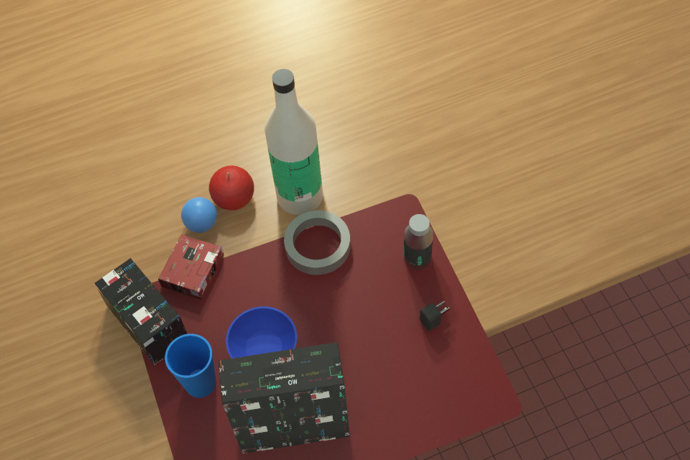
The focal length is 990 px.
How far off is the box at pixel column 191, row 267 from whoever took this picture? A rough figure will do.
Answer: 1.5 metres
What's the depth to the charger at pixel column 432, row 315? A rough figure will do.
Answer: 1.5 metres
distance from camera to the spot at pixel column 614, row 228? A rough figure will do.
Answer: 1.6 metres
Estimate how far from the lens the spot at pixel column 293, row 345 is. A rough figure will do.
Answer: 1.4 metres
